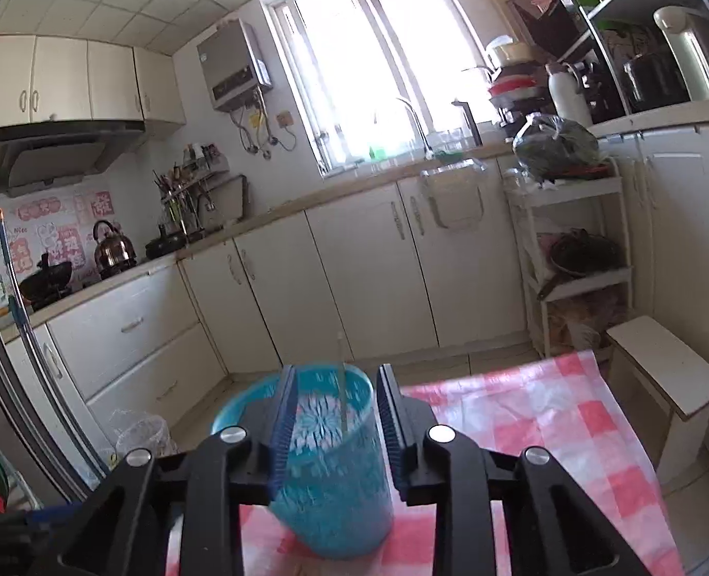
**Question:** What's the camera's distance to the surface at (568,209)? Write numbers in words.
**Answer:** ninety centimetres

**Question:** What is the depth value of the surface at (496,107)? Write numbers in words.
**Answer:** one hundred nineteen centimetres

**Question:** Judging from the image, how far is the surface at (496,107) from the surface at (426,354)? Write numbers in words.
**Answer:** one hundred seventeen centimetres

